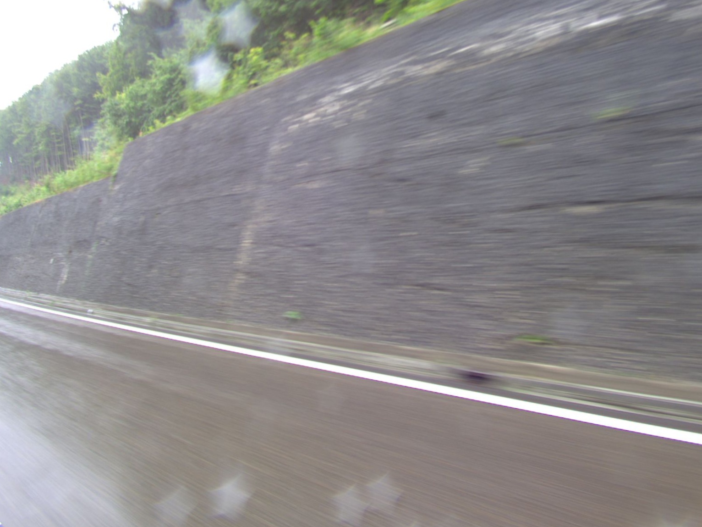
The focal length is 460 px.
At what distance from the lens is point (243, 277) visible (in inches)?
416

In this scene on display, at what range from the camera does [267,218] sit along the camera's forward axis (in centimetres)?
1063

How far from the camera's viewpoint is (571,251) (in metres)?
6.41

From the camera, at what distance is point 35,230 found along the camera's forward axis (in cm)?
2350

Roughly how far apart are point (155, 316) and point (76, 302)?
19.6 feet

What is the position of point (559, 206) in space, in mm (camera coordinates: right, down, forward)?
(2904, -775, 6634)

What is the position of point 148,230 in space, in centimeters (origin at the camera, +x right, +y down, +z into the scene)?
(-656, -106, 1434)

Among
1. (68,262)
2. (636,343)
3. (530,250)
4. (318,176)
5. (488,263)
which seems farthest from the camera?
(68,262)

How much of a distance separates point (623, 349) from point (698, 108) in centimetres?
301

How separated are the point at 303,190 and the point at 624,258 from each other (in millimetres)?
6167

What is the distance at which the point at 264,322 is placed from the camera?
973 cm

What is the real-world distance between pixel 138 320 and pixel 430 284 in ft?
26.6

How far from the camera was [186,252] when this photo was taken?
12541 mm

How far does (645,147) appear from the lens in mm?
6188

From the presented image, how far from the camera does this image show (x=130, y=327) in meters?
10.7

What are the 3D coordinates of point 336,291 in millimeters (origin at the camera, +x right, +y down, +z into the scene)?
(-290, 511, 8796)

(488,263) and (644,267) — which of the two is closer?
(644,267)

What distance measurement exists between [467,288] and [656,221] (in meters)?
2.51

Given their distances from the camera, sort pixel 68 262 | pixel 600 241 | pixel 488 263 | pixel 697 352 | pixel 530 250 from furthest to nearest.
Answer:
pixel 68 262
pixel 488 263
pixel 530 250
pixel 600 241
pixel 697 352

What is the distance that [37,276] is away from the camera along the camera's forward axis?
20913 millimetres

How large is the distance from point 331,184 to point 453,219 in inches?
116

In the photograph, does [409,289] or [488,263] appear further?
[409,289]

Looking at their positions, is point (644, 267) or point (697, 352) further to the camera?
point (644, 267)
